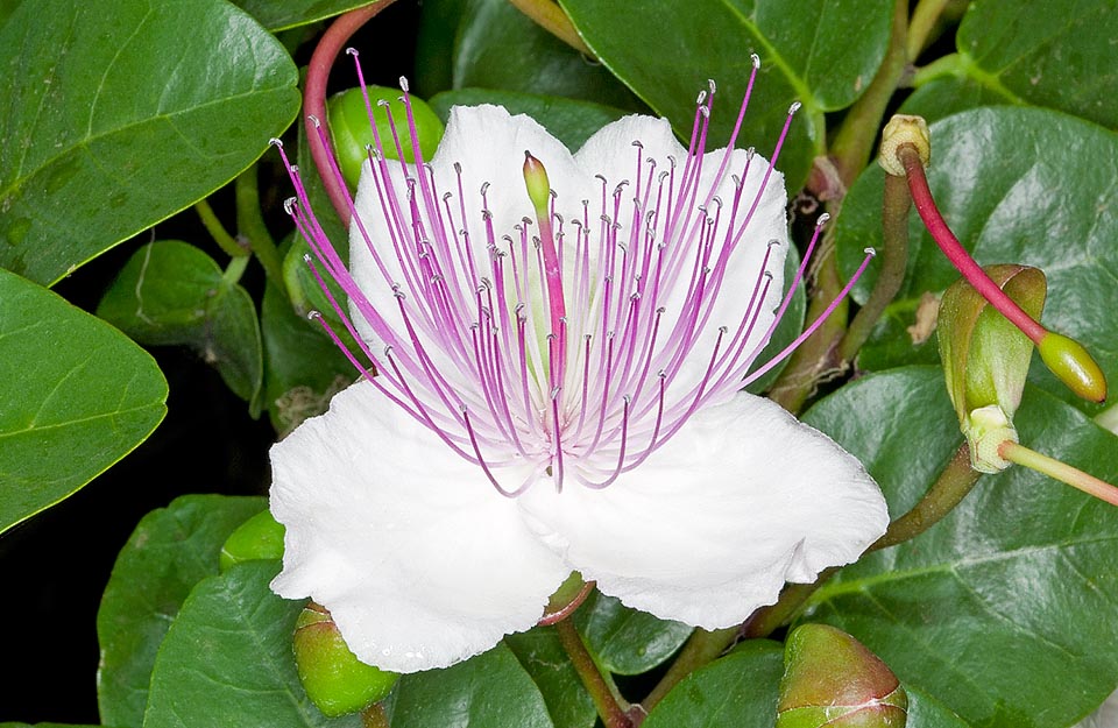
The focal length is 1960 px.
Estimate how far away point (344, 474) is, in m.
0.184
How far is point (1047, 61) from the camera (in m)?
0.227
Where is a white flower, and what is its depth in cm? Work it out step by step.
Position in the image: (556, 398)
Edges: (318, 599), (784, 203)
Size in pixels = sqrt((784 - 318)**2 + (599 - 203)**2) = 612 px
Real size ~ 5.9 cm
Depth = focal length * real size / size in pixels = 1960 * 5.9 / 612 = 18.9 cm
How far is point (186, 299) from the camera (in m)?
0.243
